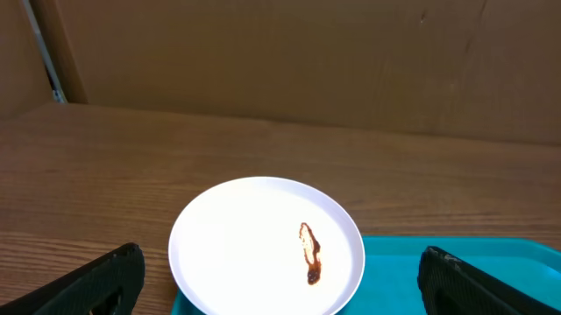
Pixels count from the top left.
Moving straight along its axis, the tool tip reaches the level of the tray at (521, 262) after 17cm.
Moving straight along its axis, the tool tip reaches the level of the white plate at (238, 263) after 14cm.
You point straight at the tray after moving 27cm to the right and 17cm down.
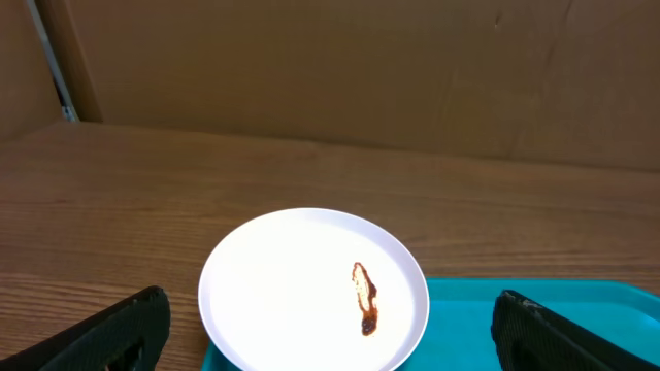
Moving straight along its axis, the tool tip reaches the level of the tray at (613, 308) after 17cm.
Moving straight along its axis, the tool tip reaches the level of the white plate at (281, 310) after 14cm.
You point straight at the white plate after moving 4cm to the left and 15cm down.
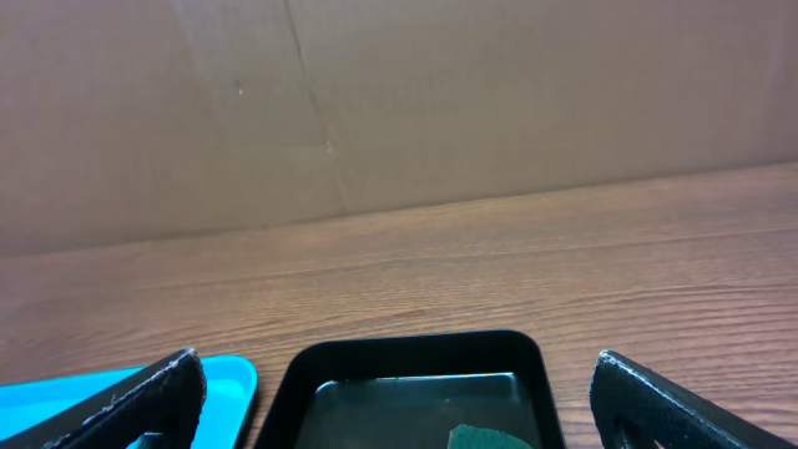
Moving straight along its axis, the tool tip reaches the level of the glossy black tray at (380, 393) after 17cm.
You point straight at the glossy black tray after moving 1cm to the left and 19cm down.
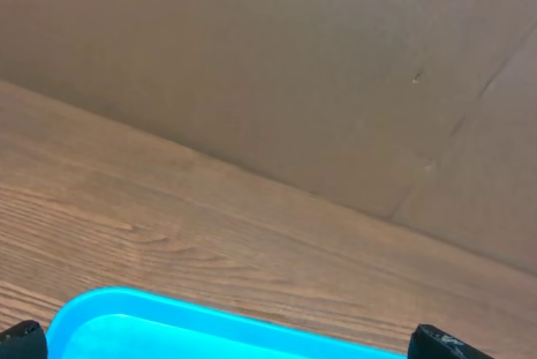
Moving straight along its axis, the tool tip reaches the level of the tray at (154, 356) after 13cm.
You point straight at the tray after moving 5cm to the left and 14cm down.
